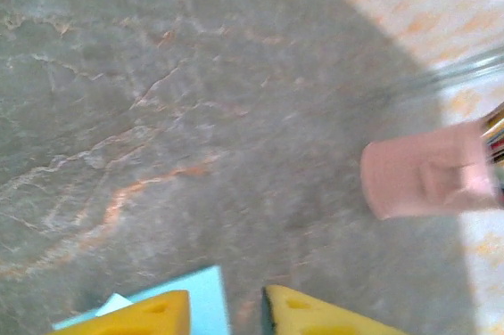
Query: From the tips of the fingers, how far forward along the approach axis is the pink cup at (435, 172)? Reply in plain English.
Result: For the fingertips to be even with the pink cup at (435, 172), the arm must advance 234 millimetres.
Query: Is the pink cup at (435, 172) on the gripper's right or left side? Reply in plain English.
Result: Relative to my fingers, the pink cup at (435, 172) is on my right.
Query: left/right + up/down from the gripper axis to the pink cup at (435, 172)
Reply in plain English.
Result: Aligning the claw with the pink cup at (435, 172) in the gripper's frame takes 199 millimetres right and 70 millimetres down.
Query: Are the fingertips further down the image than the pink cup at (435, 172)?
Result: Yes.
